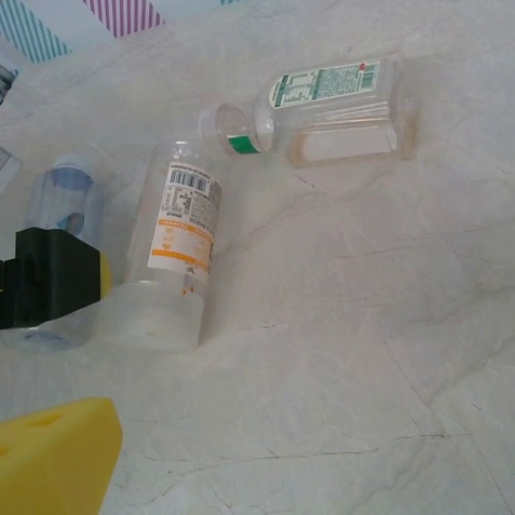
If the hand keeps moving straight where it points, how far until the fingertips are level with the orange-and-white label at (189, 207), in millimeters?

217

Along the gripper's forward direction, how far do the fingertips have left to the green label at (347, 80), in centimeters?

22.3

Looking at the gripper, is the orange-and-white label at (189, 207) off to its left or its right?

left

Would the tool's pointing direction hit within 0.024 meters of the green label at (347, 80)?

No

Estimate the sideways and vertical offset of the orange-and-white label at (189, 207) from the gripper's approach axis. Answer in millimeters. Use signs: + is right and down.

(-97, 29)

